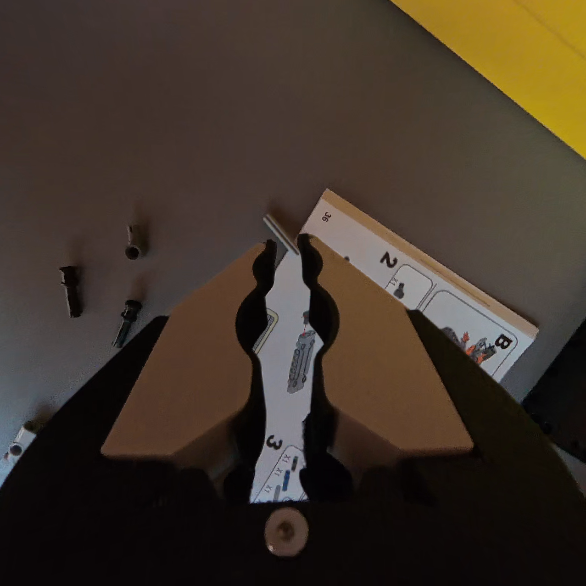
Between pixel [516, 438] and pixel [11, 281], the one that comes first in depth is pixel [516, 438].
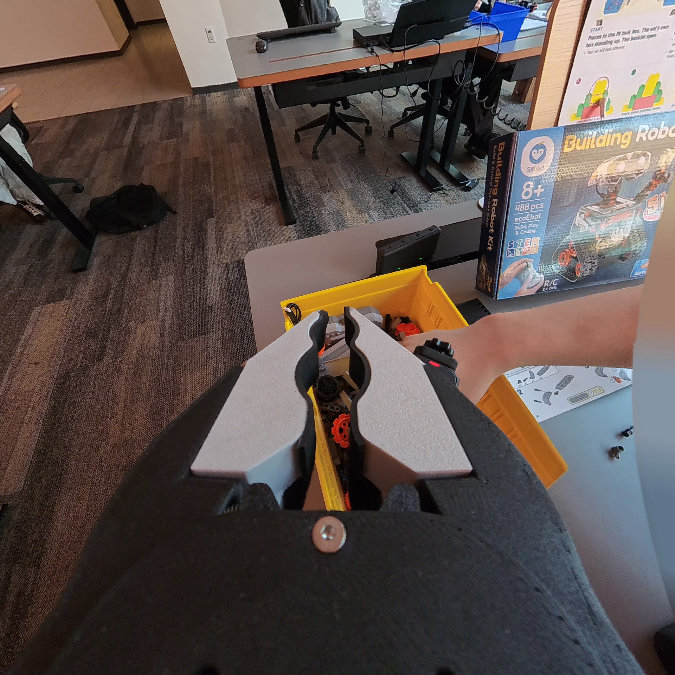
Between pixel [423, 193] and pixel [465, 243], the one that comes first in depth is pixel [465, 243].
